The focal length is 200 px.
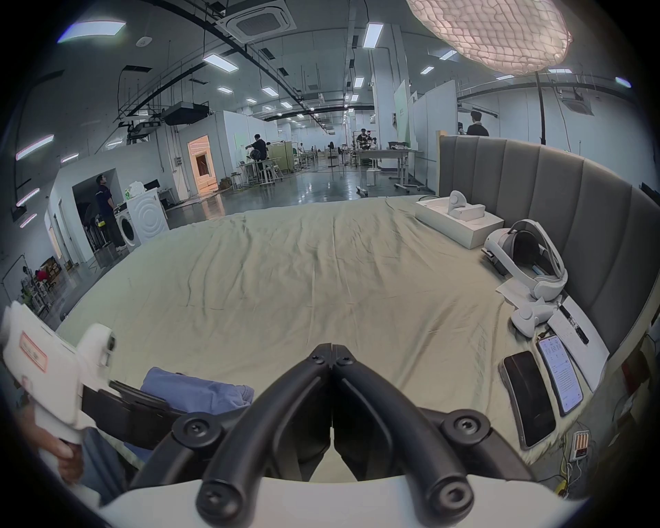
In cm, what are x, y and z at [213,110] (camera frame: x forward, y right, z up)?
(488.0, -430.2, 569.0)

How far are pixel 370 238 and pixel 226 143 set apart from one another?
24.080 feet

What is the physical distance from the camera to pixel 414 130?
3.071 m

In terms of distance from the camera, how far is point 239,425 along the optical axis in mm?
44

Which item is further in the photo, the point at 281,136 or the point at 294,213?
the point at 281,136

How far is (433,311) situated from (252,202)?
4.010 metres

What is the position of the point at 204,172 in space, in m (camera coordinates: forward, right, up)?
(6.041, -4.842, 3.571)

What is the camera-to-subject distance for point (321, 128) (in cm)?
573.5

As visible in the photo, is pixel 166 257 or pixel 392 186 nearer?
pixel 166 257

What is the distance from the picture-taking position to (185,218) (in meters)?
3.692

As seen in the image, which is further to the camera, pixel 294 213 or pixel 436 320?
pixel 294 213

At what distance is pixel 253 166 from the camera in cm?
557.2

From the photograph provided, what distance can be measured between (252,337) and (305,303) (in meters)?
0.124

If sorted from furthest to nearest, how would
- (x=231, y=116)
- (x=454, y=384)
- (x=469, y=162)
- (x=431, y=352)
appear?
(x=231, y=116) > (x=469, y=162) > (x=431, y=352) > (x=454, y=384)

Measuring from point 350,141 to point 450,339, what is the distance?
706.3 cm

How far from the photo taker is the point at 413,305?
347 millimetres

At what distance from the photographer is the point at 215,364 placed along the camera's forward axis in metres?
0.267

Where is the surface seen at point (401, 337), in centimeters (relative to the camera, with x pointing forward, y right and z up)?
(29.3, 11.7, -11.9)

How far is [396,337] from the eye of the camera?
11.57 inches

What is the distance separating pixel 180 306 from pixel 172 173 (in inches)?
309.36

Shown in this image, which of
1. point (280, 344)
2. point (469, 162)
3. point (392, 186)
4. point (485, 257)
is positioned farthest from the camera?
point (392, 186)

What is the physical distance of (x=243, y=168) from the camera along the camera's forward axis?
5803 mm

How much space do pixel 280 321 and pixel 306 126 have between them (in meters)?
7.343
